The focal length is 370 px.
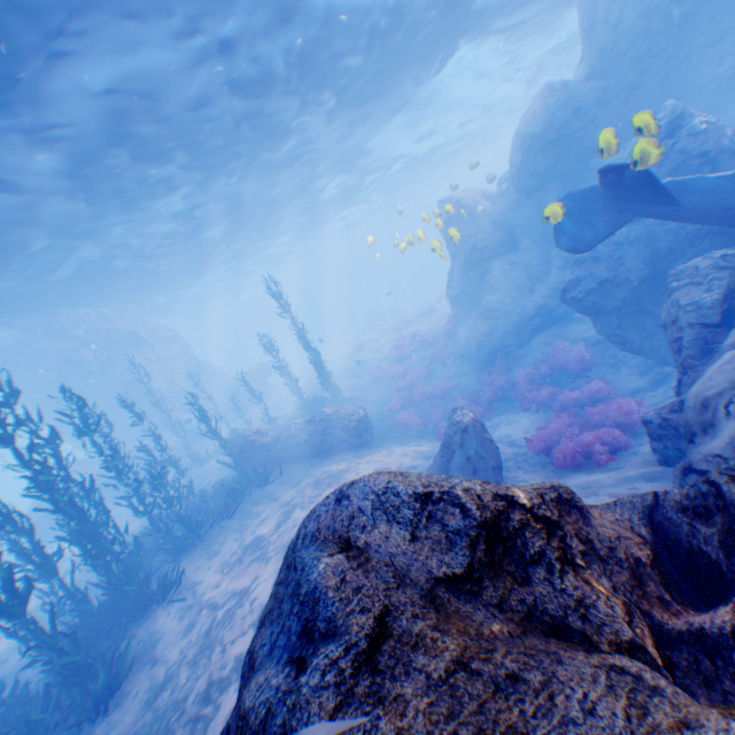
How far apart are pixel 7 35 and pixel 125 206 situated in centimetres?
917

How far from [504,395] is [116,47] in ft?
55.0

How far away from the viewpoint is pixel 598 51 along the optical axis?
15.0 metres

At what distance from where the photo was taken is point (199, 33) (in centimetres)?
1004

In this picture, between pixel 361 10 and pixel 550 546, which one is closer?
pixel 550 546

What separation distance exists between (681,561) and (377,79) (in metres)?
20.9

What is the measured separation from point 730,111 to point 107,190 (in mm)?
24489

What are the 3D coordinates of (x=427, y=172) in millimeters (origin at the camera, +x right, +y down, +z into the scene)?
(7029, -22694, 42844)

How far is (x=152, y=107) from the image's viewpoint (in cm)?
1167

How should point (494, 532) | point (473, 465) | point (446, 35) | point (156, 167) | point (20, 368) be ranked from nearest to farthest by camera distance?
point (494, 532) < point (473, 465) < point (156, 167) < point (446, 35) < point (20, 368)

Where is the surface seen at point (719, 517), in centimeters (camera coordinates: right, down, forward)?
(235, 100, 245)

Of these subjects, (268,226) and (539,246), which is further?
(268,226)

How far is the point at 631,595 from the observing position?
6.84 feet

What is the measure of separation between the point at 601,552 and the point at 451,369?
59.4 ft

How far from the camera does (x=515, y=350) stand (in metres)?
17.2

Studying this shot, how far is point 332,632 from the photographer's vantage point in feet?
4.76

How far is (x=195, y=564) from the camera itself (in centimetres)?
1064

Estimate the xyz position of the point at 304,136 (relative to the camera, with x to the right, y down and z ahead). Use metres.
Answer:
(-3.19, -11.81, 18.75)

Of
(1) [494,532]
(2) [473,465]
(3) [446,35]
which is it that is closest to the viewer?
(1) [494,532]

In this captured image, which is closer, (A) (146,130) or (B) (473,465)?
(B) (473,465)

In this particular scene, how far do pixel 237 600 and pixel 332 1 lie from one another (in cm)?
1646

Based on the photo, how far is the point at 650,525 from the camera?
8.91ft

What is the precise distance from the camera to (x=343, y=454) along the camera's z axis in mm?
14680
